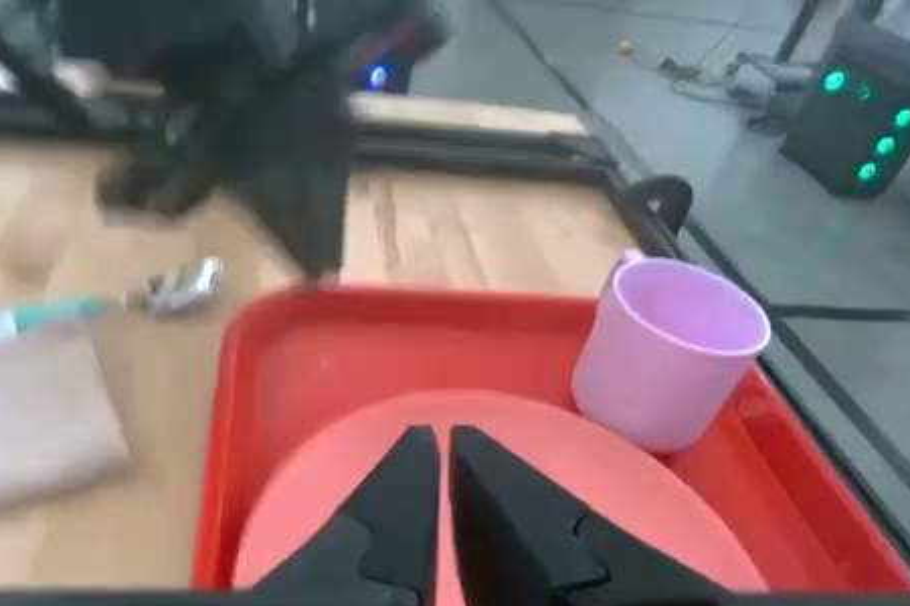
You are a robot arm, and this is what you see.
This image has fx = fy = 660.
<question>Which side of centre, right or left, is the only one the cup is present in?</question>
<answer>right</answer>
<question>With pixel columns counted from the left edge, is the cup's column minus the centre column positive or negative?</question>
<answer>positive</answer>
